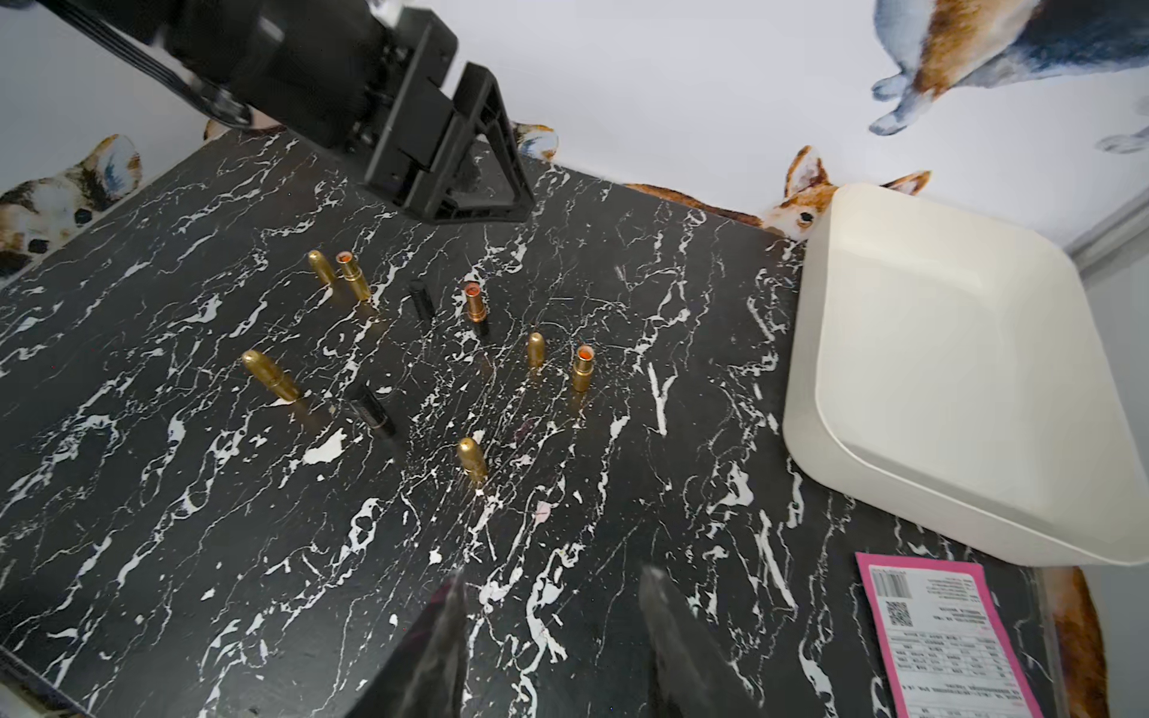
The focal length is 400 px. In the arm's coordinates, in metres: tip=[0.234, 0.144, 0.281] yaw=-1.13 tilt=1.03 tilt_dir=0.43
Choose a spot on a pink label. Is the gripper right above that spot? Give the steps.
Pink label: pixel (932, 639)
Where the gripper would land: (551, 624)
Gap right in the image ≈ 0.311 m
Gap up in the image ≈ -0.007 m
Image right, in the arm's axes = (cos(yaw), sin(yaw)) = (cos(-1.13), sin(-1.13)) = (0.427, -0.904)
Image up, in the arm's axes = (-sin(yaw), cos(yaw)) = (0.904, 0.427)
Move = gap right * image right + gap up * image up = 0.311 * (0.427, -0.904) + (-0.007) * (0.904, 0.427) = (0.126, -0.284) m
New position = tip + move = (0.234, 0.144) + (0.126, -0.284) = (0.360, -0.140) m
Length of the move = sqrt(0.126^2 + (-0.284)^2) = 0.311 m
Lined up (within 0.02 m)? 0.311 >= 0.02, so no
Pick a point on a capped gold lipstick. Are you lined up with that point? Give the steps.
Capped gold lipstick: pixel (473, 459)
Where the gripper would land: (551, 624)
Gap right in the image ≈ -0.066 m
Gap up in the image ≈ 0.109 m
Image right, in the arm's axes = (cos(yaw), sin(yaw)) = (cos(-1.13), sin(-1.13)) = (0.427, -0.904)
Image up, in the arm's axes = (-sin(yaw), cos(yaw)) = (0.904, 0.427)
Move = gap right * image right + gap up * image up = -0.066 * (0.427, -0.904) + 0.109 * (0.904, 0.427) = (0.070, 0.106) m
New position = tip + move = (0.234, 0.144) + (0.070, 0.106) = (0.304, 0.250) m
Length of the move = sqrt(0.070^2 + 0.106^2) = 0.127 m
Lined up (within 0.02 m)? 0.127 >= 0.02, so no
